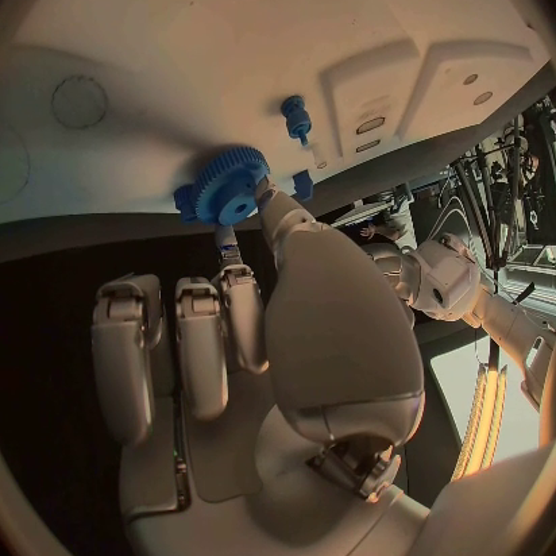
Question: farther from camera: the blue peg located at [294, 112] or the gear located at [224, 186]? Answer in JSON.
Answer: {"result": "gear"}

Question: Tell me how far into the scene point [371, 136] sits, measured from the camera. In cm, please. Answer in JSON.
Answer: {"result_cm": 12.7}

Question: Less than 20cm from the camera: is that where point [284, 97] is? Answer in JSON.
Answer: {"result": true}

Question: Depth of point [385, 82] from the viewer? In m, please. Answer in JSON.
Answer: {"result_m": 0.066}

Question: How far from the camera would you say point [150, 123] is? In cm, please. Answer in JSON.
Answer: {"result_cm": 5.8}

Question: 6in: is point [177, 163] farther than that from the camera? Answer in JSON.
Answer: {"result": false}

